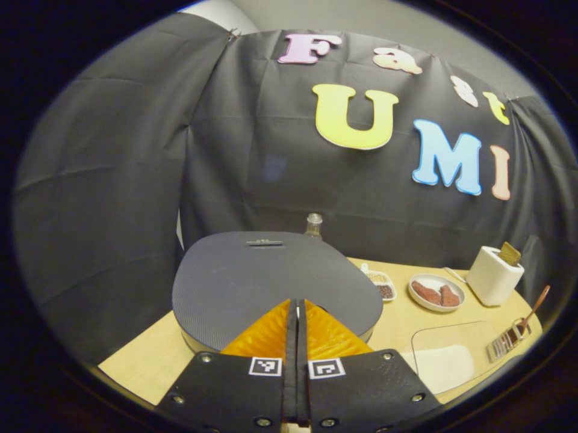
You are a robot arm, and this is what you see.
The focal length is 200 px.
Query: Guess how far the surface at (422,135) is from the lens. Roughly is fine. Reply in plain English.
Result: From the lens, the surface at (422,135) is about 59 cm away.
Query: What's the depth of the surface at (236,189) in this frame? Roughly is fine. Reply in plain English.
Result: From the viewpoint of this photo, the surface at (236,189) is 78 cm away.
Query: For this image, is the camera closer to the surface at (291,248) or not, when compared with the rice cooker lid @ (274,282)? Reply YES or NO.
Result: NO
Query: Is the gap between the camera and the surface at (310,131) smaller than 100 cm? Reply YES or NO.
Result: YES
Query: please estimate depth for the surface at (435,100)
Roughly is fine. Reply in plain English.
Result: From where the picture was taken, the surface at (435,100) is about 54 cm away.
Query: Estimate the distance from the camera to the surface at (274,147). Roughly is fine. Reply in plain English.
Result: The camera sees the surface at (274,147) at a depth of 72 cm.
Query: what is distance of the surface at (325,110) to the camera
Roughly is fine. Reply in plain English.
Result: The surface at (325,110) appears at a camera distance of 66 cm.
